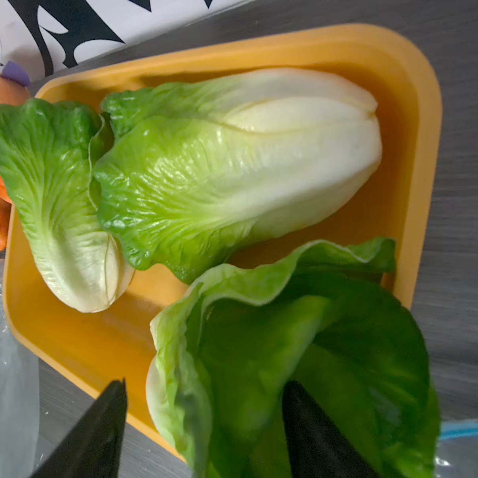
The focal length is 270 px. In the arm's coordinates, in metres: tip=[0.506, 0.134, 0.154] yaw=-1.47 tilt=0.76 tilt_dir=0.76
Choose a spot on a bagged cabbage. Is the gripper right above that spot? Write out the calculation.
Bagged cabbage: pixel (239, 156)
Spot straight below the gripper: (298, 328)
Gap right in the image ~ -0.005 m
Gap up in the image ~ 0.096 m
Image right, in the arm's axes = (cos(yaw), sin(yaw)) = (cos(-1.47), sin(-1.47)) = (0.101, -0.995)
Image up, in the arm's axes = (-sin(yaw), cos(yaw)) = (0.995, 0.101)
Move = gap right * image right + gap up * image up = -0.005 * (0.101, -0.995) + 0.096 * (0.995, 0.101) = (0.095, 0.015) m
Goal = tip + move = (0.506, 0.134) + (0.095, 0.015) = (0.601, 0.149) m
Distance to move = sqrt(0.095**2 + 0.015**2) = 0.096 m
Lined up (within 0.02 m)? 0.096 >= 0.02, so no
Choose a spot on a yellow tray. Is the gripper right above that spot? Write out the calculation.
Yellow tray: pixel (96, 347)
Spot straight below the gripper: (298, 328)
Gap right in the image ~ -0.186 m
Gap up in the image ~ -0.028 m
Image right, in the arm's axes = (cos(yaw), sin(yaw)) = (cos(-1.47), sin(-1.47)) = (0.101, -0.995)
Image up, in the arm's axes = (-sin(yaw), cos(yaw)) = (0.995, 0.101)
Move = gap right * image right + gap up * image up = -0.186 * (0.101, -0.995) + (-0.028) * (0.995, 0.101) = (-0.047, 0.182) m
Goal = tip + move = (0.506, 0.134) + (-0.047, 0.182) = (0.459, 0.316) m
Distance to move = sqrt((-0.047)**2 + 0.182**2) = 0.188 m
Lined up (within 0.02 m)? 0.188 >= 0.02, so no
